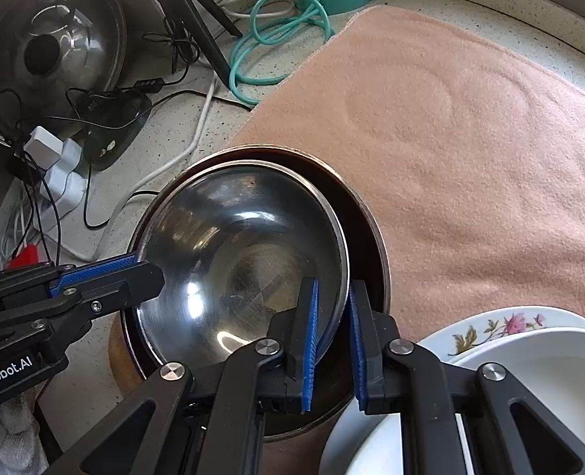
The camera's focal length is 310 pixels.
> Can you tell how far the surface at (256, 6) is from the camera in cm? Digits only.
25.5
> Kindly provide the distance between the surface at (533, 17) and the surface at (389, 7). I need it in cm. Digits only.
20.5
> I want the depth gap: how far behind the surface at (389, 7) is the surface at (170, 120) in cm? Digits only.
9.1
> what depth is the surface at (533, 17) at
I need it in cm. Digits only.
21.4
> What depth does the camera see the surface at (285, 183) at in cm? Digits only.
13.5
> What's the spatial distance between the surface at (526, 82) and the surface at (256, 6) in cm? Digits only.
28.2
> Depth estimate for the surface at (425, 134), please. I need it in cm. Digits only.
19.6
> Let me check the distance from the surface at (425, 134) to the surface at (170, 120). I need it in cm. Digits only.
29.5
